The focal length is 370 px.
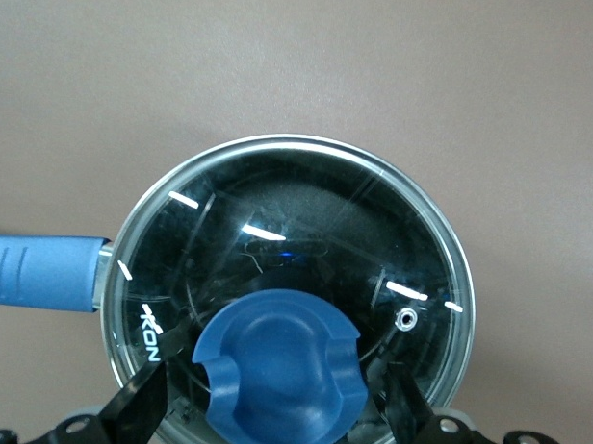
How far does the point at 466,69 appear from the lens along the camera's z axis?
23.8 cm

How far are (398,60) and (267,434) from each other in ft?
0.732

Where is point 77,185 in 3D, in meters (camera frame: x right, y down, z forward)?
(-0.148, -0.024, 0.254)

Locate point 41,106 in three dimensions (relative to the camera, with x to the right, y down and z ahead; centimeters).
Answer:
(-16.8, -7.7, 24.8)

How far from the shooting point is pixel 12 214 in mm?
257

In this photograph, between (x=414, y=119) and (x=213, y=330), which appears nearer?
(x=213, y=330)

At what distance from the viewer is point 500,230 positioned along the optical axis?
0.818 feet

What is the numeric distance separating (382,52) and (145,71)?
0.153 m

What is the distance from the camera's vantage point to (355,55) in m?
0.239

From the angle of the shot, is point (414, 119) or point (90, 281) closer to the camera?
point (90, 281)

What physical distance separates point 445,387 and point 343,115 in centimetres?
16.9

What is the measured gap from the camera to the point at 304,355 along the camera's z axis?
13.5 centimetres

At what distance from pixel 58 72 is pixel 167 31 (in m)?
0.077

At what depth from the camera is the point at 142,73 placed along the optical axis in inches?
9.61

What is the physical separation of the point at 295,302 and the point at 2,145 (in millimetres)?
243

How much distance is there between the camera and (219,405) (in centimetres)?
13.0

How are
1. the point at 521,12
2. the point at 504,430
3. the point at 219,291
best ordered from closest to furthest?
1. the point at 219,291
2. the point at 521,12
3. the point at 504,430

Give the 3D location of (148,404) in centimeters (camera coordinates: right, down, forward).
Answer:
(-5.3, 6.6, 13.3)

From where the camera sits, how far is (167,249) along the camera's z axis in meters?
0.176

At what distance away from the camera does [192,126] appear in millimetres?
247

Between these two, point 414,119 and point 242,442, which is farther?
point 414,119

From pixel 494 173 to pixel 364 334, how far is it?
149mm

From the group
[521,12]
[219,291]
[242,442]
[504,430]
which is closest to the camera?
[242,442]
